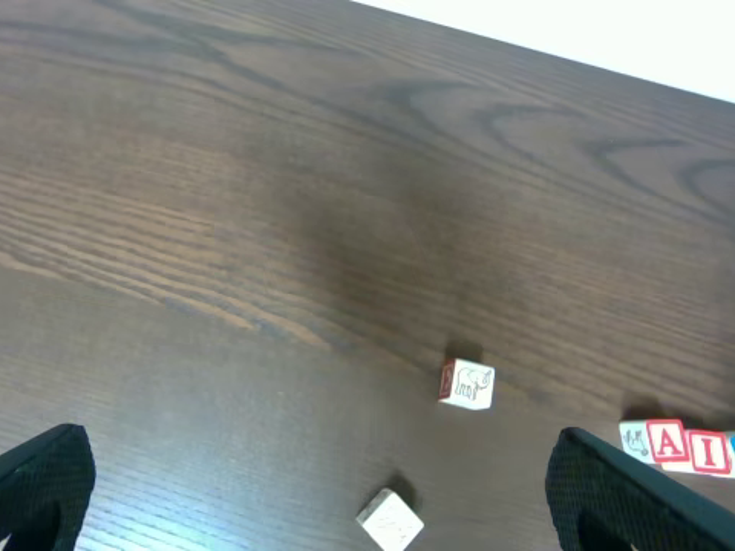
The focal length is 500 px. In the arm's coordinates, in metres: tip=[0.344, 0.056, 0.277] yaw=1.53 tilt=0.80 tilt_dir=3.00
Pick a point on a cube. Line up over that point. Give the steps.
Cube: at (634, 430)
Going straight down, the gripper lands at: (272, 450)
Gap right in the picture ≈ 0.273 m
Gap up in the picture ≈ 0.016 m
Picture right, in the arm's axes = (cos(yaw), sin(yaw)) = (cos(1.53), sin(1.53)) = (0.041, 0.999)
Picture up, in the arm's axes = (-sin(yaw), cos(yaw)) = (-0.999, 0.041)
Move = gap right * picture right + gap up * picture up = 0.273 * (0.041, 0.999) + 0.016 * (-0.999, 0.041) = (-0.005, 0.273) m
Target = tip + move = (0.344, 0.056) + (-0.005, 0.273) = (0.339, 0.329) m
Distance to move = sqrt((-0.005)^2 + 0.273^2) = 0.273 m
Lined up before moving (within 0.02 m)? 0.273 >= 0.02, so no
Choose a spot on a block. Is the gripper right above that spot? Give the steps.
Block: at (467, 377)
Going straight down, the gripper lands at: (272, 450)
Gap right in the picture ≈ 0.140 m
Gap up in the picture ≈ 0.052 m
Picture right, in the arm's axes = (cos(yaw), sin(yaw)) = (cos(1.53), sin(1.53)) = (0.041, 0.999)
Picture up, in the arm's axes = (-sin(yaw), cos(yaw)) = (-0.999, 0.041)
Move = gap right * picture right + gap up * picture up = 0.140 * (0.041, 0.999) + 0.052 * (-0.999, 0.041) = (-0.046, 0.142) m
Target = tip + move = (0.344, 0.056) + (-0.046, 0.142) = (0.298, 0.198) m
Distance to move = sqrt((-0.046)^2 + 0.142^2) = 0.149 m
Lined up (within 0.02 m)? 0.149 >= 0.02, so no
